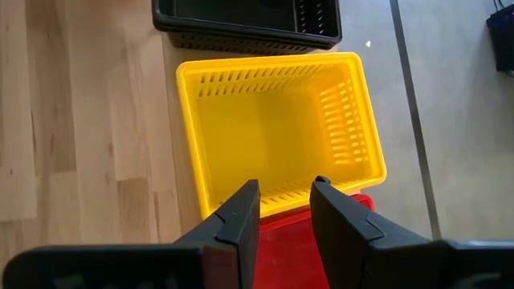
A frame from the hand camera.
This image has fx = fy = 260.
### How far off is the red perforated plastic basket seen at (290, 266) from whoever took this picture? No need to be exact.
~25 centimetres.

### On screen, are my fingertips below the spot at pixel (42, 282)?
No.

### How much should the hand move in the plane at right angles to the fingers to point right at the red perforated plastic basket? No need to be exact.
Right 2 centimetres, down 14 centimetres.

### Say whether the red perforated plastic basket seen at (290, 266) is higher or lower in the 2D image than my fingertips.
Lower.

